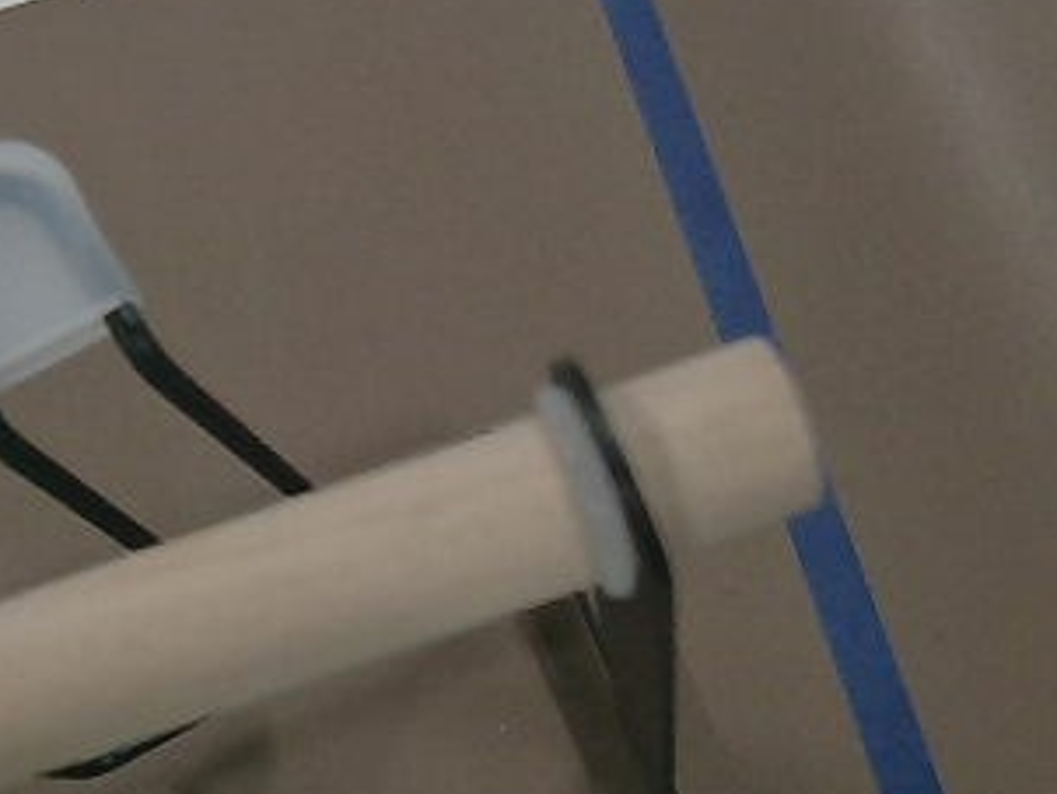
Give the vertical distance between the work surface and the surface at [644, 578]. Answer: 17.7 centimetres.
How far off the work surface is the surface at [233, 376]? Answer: 0.0 centimetres.
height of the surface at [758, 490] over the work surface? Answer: 17.8 centimetres.
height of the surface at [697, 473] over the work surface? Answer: 18.0 centimetres.
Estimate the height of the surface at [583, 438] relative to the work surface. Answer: 18.2 centimetres.
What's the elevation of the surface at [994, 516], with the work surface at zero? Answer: 0.0 centimetres.
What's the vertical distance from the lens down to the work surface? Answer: 29.6 centimetres.
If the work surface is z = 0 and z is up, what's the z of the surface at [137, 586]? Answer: 18.2 centimetres.
